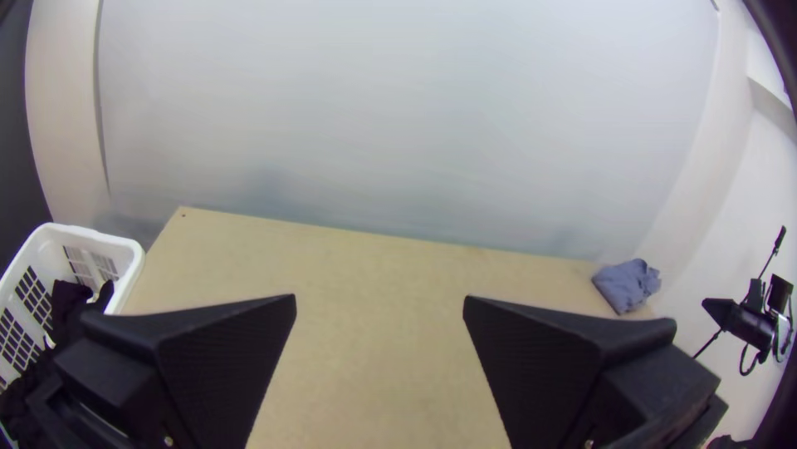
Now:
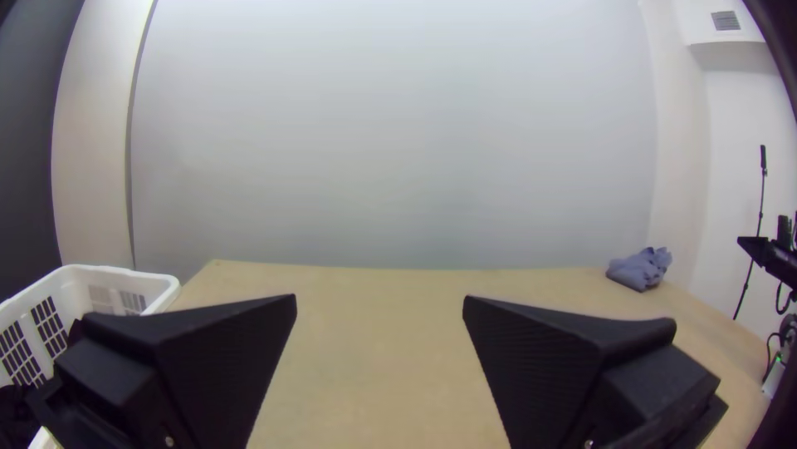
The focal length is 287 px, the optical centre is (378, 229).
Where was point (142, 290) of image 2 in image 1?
[110, 254]
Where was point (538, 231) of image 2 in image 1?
[542, 205]
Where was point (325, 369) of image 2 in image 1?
[283, 386]
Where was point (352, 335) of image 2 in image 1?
[314, 340]
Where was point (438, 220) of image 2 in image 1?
[437, 175]
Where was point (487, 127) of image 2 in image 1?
[519, 85]
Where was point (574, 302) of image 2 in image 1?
hidden
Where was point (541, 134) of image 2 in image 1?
[578, 107]
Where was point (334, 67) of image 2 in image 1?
out of view
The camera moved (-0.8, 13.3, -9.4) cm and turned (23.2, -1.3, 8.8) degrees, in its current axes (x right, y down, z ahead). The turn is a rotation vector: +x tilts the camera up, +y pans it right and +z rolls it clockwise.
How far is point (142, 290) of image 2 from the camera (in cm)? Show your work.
Match in image 1: (110, 254)
Lens distortion: too large to triangulate
Estimated depth ~ 38.4 cm
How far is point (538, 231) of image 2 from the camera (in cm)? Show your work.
Match in image 1: (542, 205)
Lens distortion: too large to triangulate
Estimated depth ~ 73.9 cm
